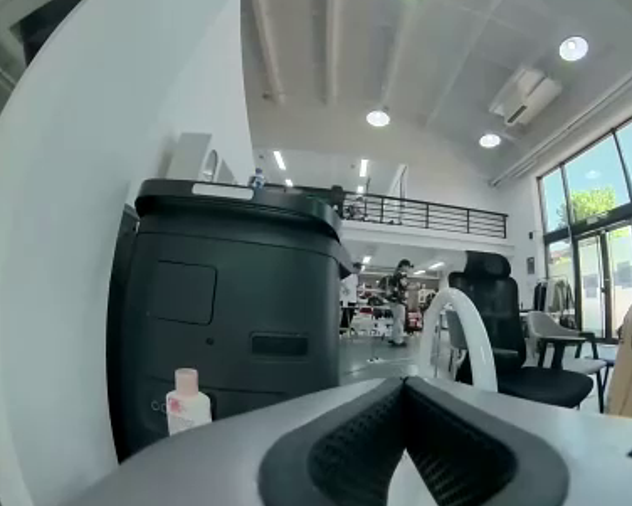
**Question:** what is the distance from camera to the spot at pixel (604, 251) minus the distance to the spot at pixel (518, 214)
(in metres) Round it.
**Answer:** Approximately -2.0 m

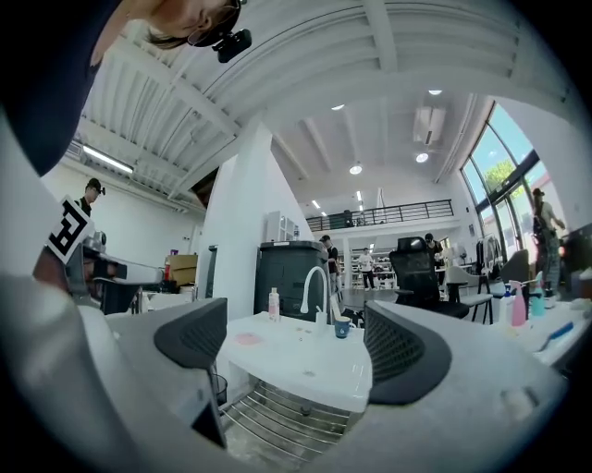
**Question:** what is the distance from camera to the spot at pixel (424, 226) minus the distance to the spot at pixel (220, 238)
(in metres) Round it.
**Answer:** Approximately 3.2 m

